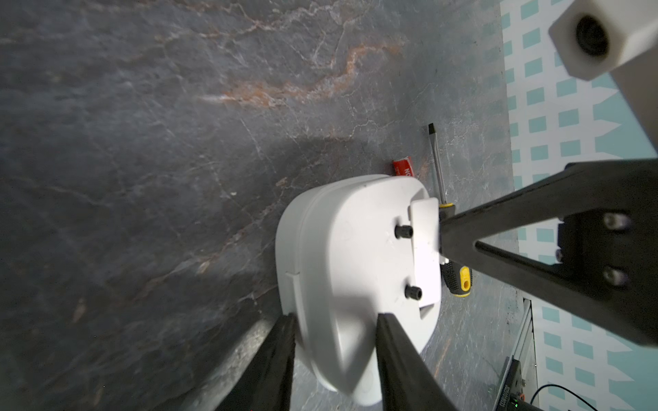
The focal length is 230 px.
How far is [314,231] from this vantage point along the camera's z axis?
0.305 feet

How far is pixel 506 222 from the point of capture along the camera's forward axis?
0.116m

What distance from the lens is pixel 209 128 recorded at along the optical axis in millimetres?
92

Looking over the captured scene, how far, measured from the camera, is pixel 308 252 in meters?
0.093

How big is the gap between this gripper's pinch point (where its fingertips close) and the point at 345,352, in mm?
11

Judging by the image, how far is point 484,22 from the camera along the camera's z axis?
39.4cm

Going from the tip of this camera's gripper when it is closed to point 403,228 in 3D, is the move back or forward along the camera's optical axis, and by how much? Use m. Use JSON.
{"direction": "forward", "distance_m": 0.018}

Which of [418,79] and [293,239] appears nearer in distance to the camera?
[293,239]

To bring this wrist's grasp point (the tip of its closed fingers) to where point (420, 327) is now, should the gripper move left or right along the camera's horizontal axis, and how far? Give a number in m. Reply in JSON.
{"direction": "right", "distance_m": 0.047}

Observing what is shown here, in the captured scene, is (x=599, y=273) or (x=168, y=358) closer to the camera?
(x=168, y=358)

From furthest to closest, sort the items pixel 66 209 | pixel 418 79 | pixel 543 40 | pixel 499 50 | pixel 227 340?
pixel 543 40
pixel 499 50
pixel 418 79
pixel 227 340
pixel 66 209

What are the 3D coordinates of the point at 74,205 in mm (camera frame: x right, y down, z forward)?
(-75, 2, 67)

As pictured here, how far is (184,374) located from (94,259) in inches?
1.90

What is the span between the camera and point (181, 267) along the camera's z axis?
0.084 meters

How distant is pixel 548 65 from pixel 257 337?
712 mm

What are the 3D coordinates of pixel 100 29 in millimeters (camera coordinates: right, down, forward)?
(-73, -50, 72)

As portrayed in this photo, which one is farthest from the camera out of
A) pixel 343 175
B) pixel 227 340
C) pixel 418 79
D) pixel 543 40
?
pixel 543 40

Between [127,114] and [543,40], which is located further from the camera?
[543,40]

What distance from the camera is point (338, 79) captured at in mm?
143

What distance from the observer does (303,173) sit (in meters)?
0.123

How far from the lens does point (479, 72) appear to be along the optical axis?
356mm

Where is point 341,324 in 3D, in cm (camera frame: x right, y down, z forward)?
(0.3, 4.4, 8.7)

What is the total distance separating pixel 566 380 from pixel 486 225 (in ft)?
2.377

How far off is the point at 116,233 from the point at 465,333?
32.8 centimetres

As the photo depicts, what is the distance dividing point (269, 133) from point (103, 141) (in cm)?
5.8

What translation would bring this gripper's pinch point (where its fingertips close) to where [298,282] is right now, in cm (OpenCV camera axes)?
(-1.4, -1.8, 0.1)
